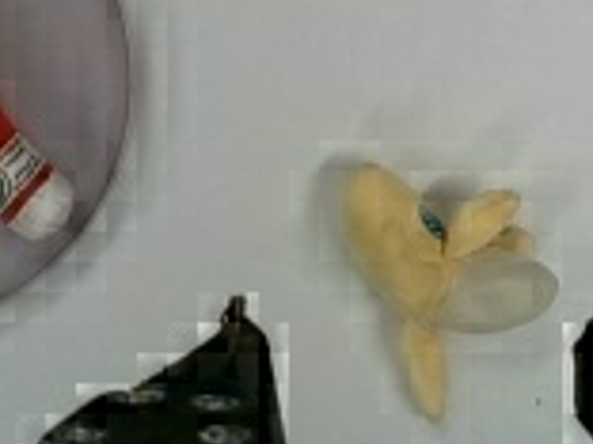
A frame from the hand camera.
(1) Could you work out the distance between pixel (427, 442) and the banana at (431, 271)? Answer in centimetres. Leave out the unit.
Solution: 8.2
